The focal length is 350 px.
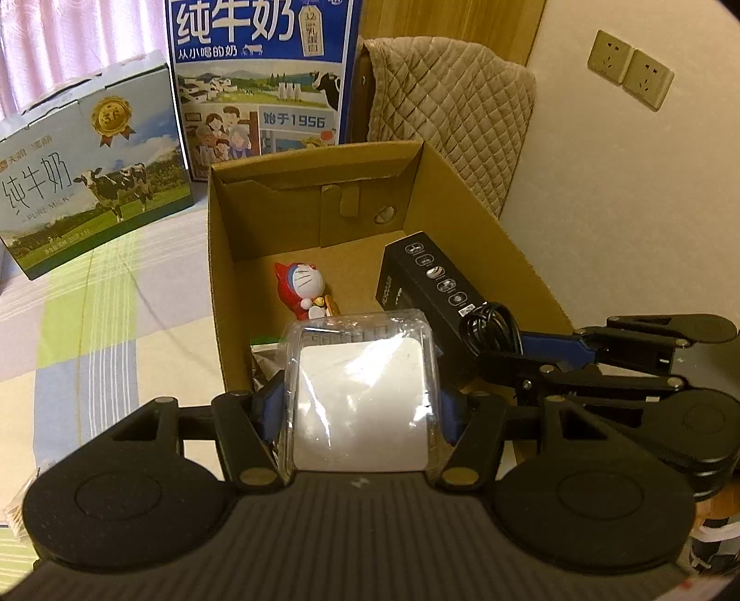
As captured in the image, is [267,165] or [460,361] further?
[267,165]

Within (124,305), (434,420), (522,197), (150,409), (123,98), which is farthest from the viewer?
(522,197)

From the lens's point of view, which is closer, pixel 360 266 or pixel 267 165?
pixel 267 165

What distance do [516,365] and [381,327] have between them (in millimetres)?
80

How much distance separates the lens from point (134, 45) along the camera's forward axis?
1.187 feet

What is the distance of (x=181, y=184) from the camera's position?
38.3 cm

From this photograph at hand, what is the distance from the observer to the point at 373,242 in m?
0.407

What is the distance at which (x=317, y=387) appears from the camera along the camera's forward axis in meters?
0.128

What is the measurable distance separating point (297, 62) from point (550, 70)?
0.552 meters

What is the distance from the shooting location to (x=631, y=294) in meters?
0.536

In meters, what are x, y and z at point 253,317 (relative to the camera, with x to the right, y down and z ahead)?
(-0.105, 0.022, 0.328)

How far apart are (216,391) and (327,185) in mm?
220

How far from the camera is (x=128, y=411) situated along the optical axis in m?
0.255

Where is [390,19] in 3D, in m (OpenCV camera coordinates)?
(0.045, -0.422, 0.404)

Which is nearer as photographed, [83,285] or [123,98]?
[123,98]

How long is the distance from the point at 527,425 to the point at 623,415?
48mm

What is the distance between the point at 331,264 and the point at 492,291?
0.585 ft

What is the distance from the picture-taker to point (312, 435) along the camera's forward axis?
4.70 inches

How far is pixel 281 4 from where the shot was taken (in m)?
0.252

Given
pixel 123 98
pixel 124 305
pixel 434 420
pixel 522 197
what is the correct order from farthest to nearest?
pixel 522 197
pixel 124 305
pixel 123 98
pixel 434 420

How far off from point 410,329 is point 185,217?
385 millimetres

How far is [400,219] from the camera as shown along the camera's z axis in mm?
406

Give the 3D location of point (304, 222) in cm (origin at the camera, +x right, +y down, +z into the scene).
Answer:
(-5.9, -7.7, 35.5)
